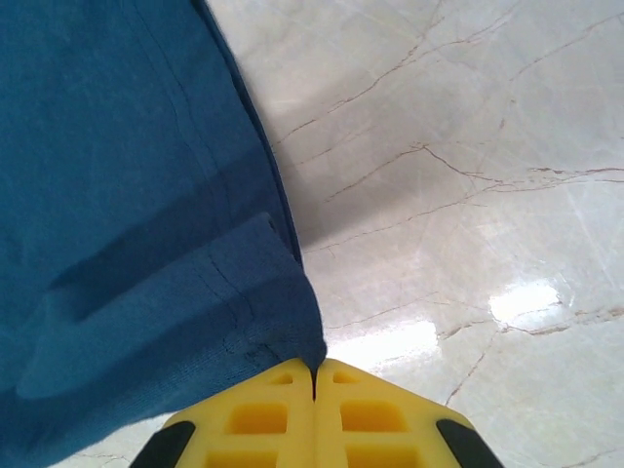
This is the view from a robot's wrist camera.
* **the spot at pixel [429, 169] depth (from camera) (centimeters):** 12.7
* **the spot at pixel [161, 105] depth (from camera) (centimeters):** 14.1
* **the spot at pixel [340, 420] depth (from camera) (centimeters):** 6.4
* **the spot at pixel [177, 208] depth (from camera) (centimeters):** 14.9
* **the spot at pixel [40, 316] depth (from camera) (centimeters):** 17.9
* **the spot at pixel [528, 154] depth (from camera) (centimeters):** 11.9
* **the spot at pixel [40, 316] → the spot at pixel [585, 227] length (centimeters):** 22.6
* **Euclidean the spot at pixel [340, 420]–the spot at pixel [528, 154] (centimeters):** 10.1
